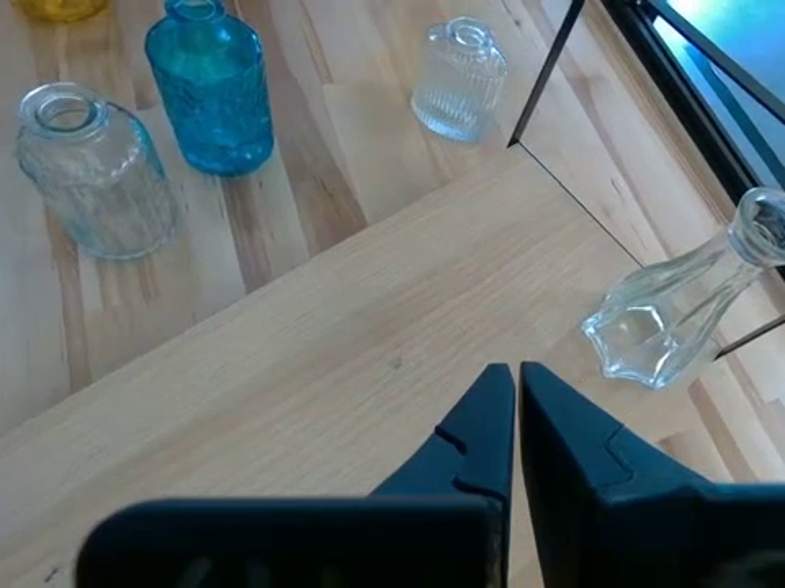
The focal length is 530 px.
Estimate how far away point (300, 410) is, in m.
0.26
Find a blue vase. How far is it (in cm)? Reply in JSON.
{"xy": [201, 46], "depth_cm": 29.7}
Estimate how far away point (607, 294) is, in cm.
33.4
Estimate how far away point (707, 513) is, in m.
0.04
